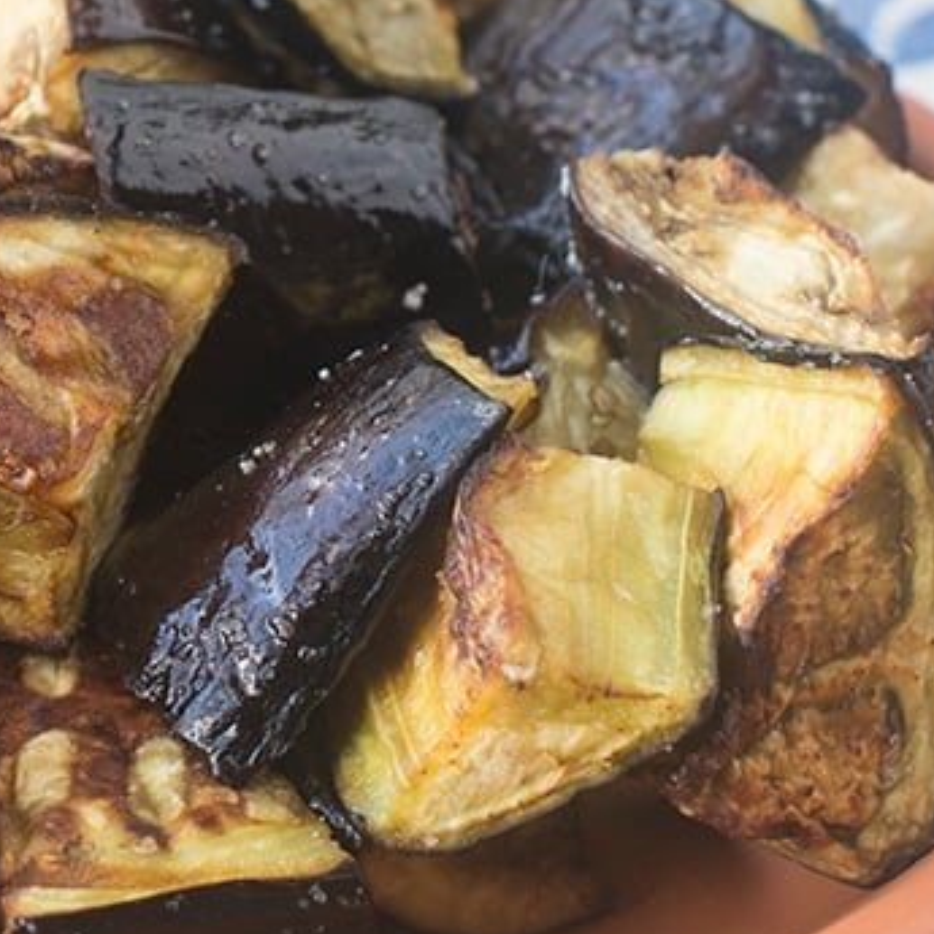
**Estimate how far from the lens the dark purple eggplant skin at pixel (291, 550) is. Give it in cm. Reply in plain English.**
33.8 cm from the camera.

